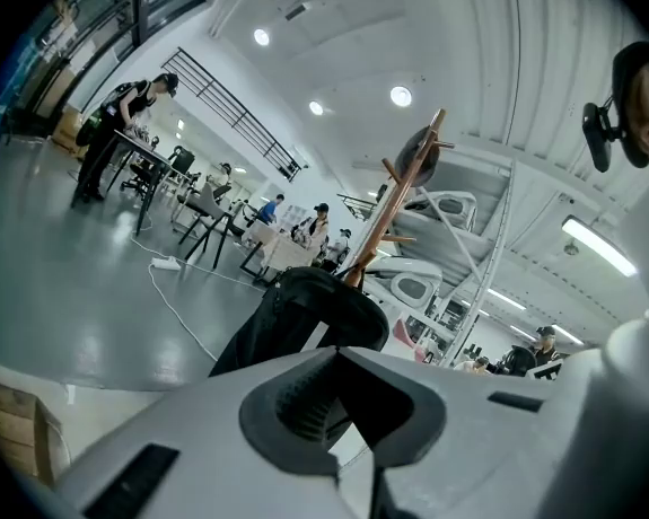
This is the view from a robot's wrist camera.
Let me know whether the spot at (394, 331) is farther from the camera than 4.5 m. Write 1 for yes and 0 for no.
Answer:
0
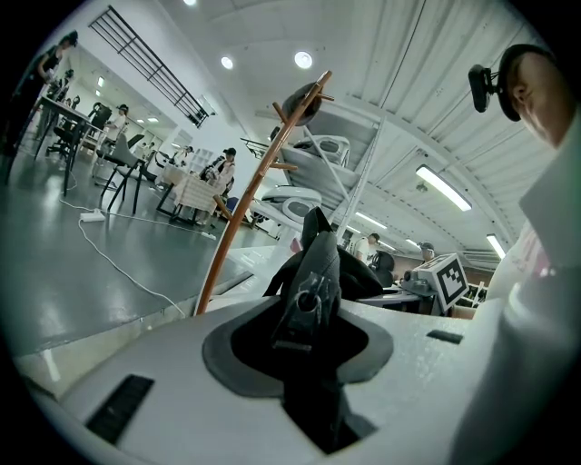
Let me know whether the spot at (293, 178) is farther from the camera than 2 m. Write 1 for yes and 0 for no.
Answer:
0
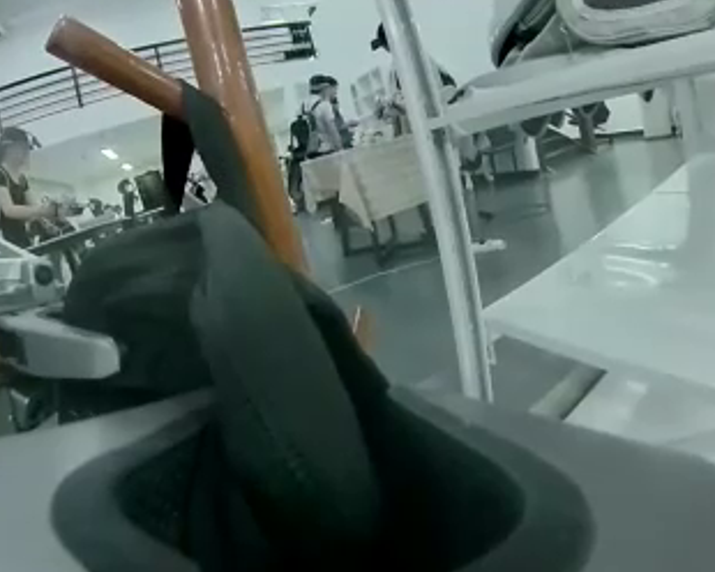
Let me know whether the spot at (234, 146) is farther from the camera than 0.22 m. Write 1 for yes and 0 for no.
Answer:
0
